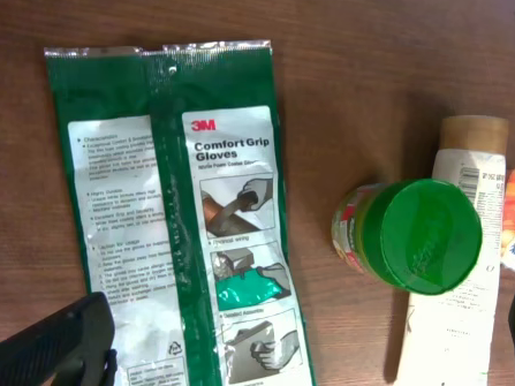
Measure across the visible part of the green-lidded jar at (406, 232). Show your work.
Actual size ≈ 5.9 cm
Edges: (406, 181), (406, 289)
Size in pixels = 289 - 181 = 108 px
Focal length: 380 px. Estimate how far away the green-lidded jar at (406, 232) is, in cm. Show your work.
Distance = focal length * actual size / size in pixels = 380 * 5.9 / 108 = 20.8 cm
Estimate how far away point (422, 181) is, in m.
0.21
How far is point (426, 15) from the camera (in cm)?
31.8
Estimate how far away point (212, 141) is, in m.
0.25
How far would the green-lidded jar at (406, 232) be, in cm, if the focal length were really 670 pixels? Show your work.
Distance = focal length * actual size / size in pixels = 670 * 5.9 / 108 = 36.6 cm
